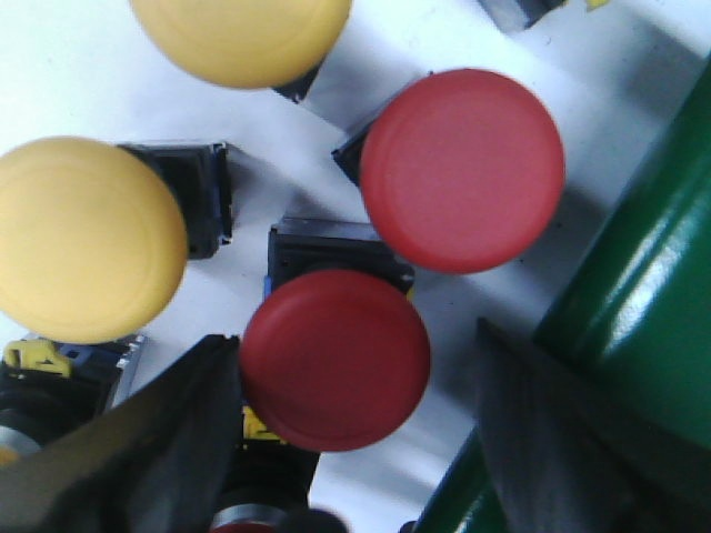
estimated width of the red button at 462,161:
37 mm
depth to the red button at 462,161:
99 mm
